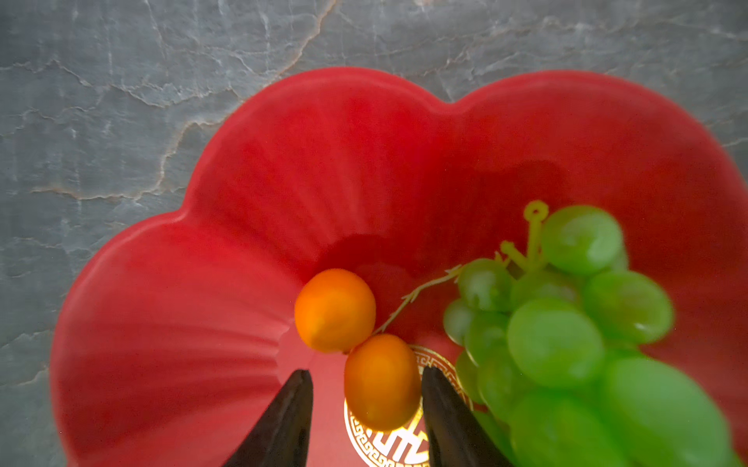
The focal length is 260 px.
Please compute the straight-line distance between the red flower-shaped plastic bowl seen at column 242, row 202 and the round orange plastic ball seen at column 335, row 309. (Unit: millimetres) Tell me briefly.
Roughly 49 mm in a straight line.
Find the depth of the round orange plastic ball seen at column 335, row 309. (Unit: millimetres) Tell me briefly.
98 mm.
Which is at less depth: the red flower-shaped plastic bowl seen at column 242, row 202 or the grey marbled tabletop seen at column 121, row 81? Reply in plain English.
The red flower-shaped plastic bowl, by the look of it.
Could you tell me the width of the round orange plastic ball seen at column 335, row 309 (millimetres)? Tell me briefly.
Something like 32 mm.
